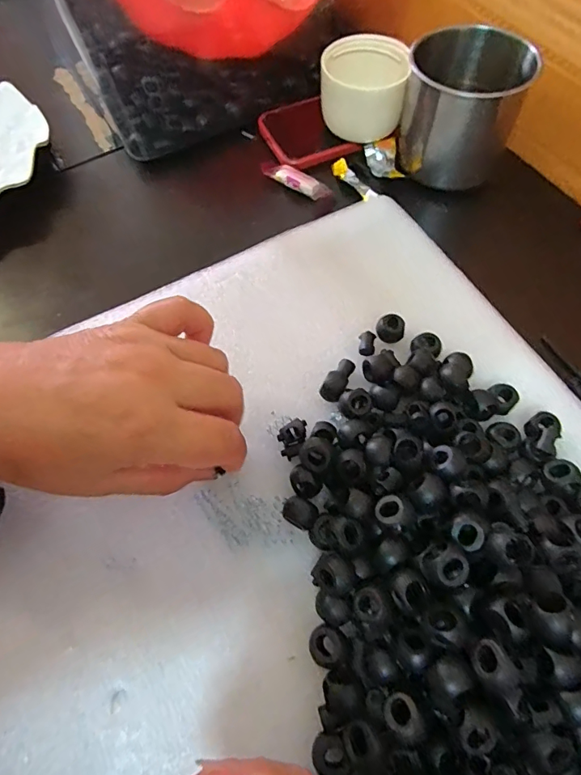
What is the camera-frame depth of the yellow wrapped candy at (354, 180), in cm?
36.0
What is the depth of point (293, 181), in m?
0.353
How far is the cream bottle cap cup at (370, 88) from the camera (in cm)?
36.6
